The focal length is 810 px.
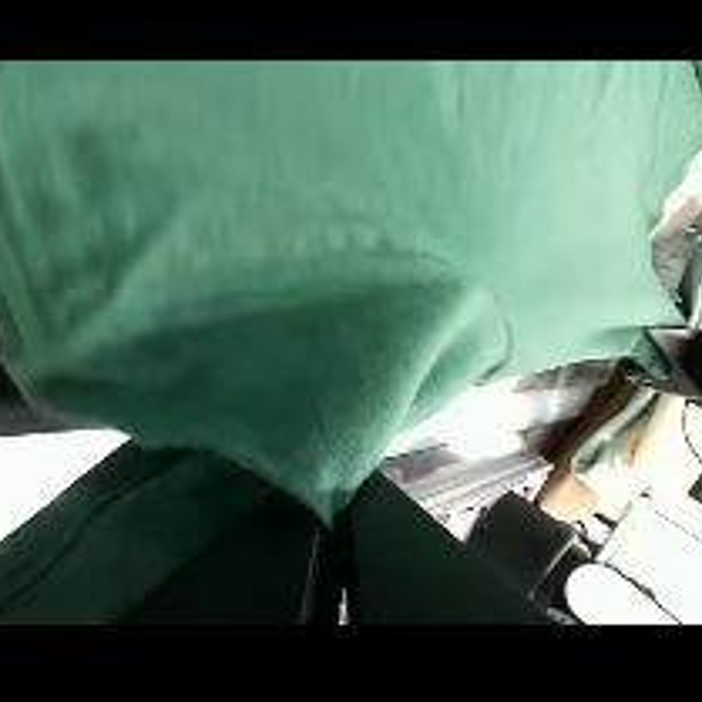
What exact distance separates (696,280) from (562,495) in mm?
287

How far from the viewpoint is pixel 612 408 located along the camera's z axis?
920 mm

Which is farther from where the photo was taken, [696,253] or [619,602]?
[696,253]

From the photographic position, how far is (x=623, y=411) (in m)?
0.906

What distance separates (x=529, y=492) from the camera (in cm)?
84.0

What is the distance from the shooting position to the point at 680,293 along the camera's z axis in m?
0.903

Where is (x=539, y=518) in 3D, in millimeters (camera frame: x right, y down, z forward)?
(163, 146, 703)

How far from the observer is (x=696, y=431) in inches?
36.50

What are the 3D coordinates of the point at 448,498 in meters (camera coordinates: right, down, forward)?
(0.076, 0.115, 0.629)

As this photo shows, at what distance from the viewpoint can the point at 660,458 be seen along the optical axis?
913mm

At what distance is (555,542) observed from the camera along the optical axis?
67.7 centimetres

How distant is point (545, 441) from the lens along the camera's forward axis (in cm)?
86.9

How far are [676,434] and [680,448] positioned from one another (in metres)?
0.025

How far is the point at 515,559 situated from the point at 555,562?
0.109 ft

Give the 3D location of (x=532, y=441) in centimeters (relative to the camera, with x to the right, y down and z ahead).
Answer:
(18.4, 9.2, 82.1)

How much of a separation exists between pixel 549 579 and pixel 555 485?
289mm

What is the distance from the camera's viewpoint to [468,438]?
65.6cm

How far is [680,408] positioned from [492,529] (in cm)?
32.6

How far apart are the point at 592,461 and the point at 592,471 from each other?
0.045 feet
